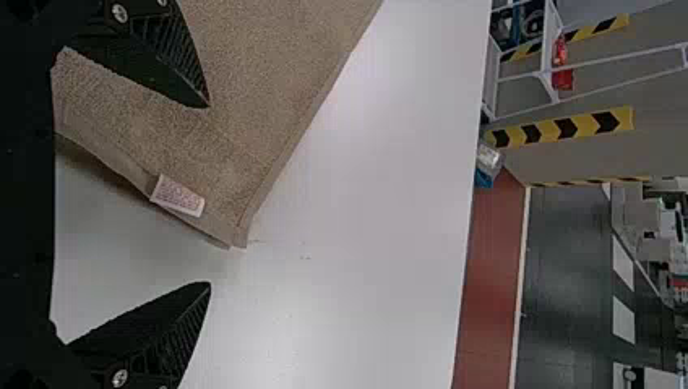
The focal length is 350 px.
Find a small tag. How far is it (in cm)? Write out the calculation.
Position in the image: (172, 196)
Edge pixels: (174, 210), (184, 186)
Size in pixels = sqrt((184 - 174)**2 + (210 - 186)**2) = 26 px
Physical size ~ 1.5 cm
Depth = focal length * physical size / size in pixels = 350 * 1.5 / 26 = 20.2 cm
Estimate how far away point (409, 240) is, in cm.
40.0
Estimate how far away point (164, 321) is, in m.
0.142
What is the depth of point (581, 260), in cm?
398.8
